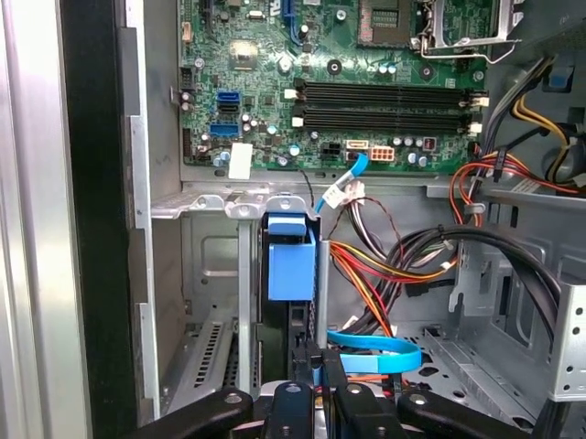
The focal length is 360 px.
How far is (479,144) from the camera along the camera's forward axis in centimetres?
29.6

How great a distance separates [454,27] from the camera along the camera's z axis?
0.944 ft

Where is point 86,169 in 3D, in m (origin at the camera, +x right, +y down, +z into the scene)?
(-0.078, -0.021, 0.136)

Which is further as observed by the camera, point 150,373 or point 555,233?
point 555,233

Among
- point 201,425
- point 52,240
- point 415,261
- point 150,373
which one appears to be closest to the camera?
point 201,425

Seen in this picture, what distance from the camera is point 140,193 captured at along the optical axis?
0.15m

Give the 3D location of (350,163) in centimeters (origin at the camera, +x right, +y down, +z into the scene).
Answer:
(4.7, -5.1, 30.1)

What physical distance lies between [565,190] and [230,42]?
0.28m

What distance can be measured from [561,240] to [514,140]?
13.2cm

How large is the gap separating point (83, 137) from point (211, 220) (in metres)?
0.18

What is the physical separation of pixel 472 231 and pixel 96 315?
0.24 m

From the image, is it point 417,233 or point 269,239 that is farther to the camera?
point 417,233

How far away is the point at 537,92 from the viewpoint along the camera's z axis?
0.31m

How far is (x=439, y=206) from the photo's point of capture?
1.057ft

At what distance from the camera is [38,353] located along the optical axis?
14.4cm

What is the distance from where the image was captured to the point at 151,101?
8.86 inches

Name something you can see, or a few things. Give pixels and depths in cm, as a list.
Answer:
- disk [291, 265]: 16.5 cm

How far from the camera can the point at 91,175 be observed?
137 mm
